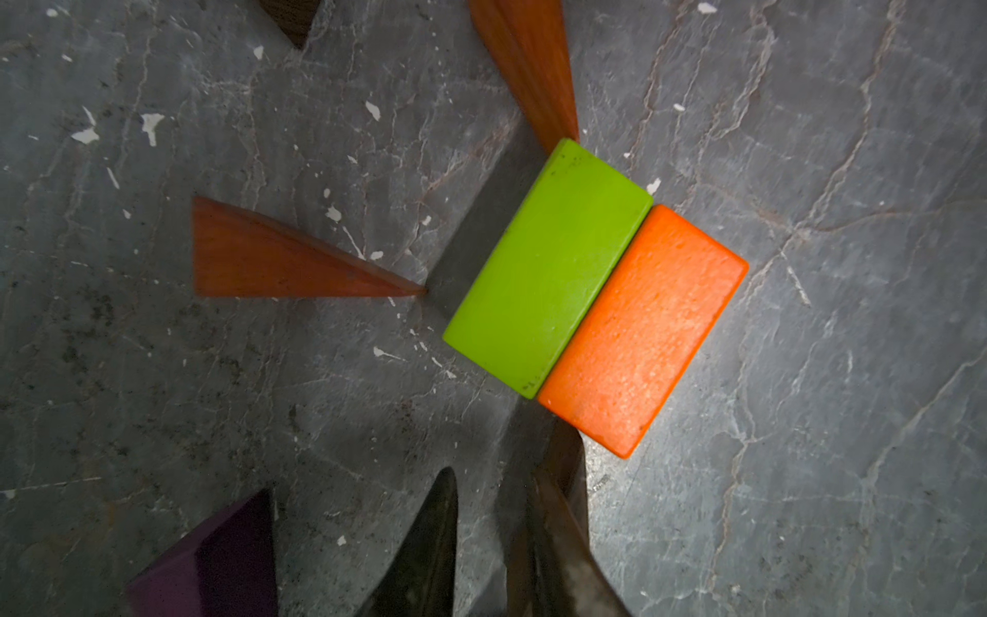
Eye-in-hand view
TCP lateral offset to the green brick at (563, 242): Right: 1.8 cm
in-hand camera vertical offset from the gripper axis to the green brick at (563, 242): Up: 5.9 cm
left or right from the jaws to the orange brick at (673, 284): Right
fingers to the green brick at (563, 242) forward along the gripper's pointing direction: 2.3 cm
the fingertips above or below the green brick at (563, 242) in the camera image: Below
